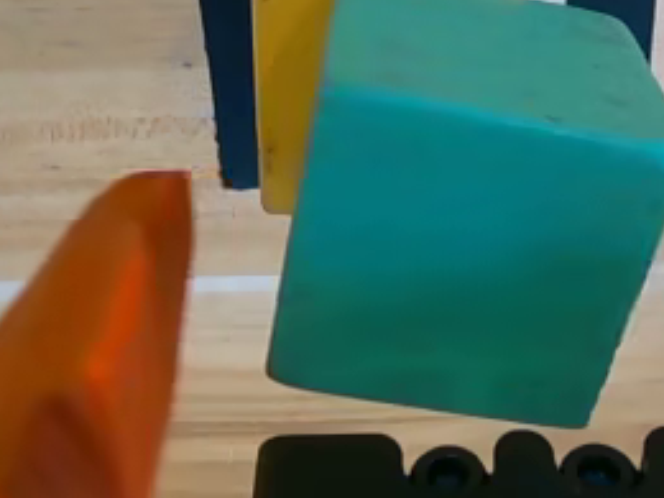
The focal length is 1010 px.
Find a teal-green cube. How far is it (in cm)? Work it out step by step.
Position in the image: (494, 164)
Opposite edges: (304, 171), (658, 238)
Size in the image = √((658 - 304)² + (238 - 171)²) = 360 px
Real size ≈ 3.9 cm
Depth = focal length · real size / size in the image = 1010 · 3.9 / 360 = 10.9 cm
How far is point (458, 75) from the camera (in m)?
0.108
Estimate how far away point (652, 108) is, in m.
0.110
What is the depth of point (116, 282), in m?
0.112
